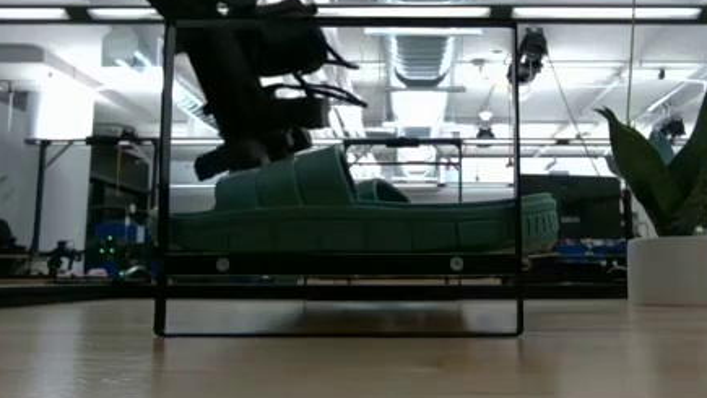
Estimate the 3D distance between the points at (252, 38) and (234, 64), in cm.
4.4
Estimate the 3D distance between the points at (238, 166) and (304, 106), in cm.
9.4
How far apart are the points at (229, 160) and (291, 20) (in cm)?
17.7
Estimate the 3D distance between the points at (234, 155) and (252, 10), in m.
0.169
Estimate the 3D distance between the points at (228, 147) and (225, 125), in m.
0.078
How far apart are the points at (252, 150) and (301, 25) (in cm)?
16.7
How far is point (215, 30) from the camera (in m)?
0.502
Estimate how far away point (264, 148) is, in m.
0.472
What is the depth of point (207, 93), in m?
0.517
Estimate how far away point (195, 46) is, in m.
0.501
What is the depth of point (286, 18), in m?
0.538
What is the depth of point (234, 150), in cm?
45.2
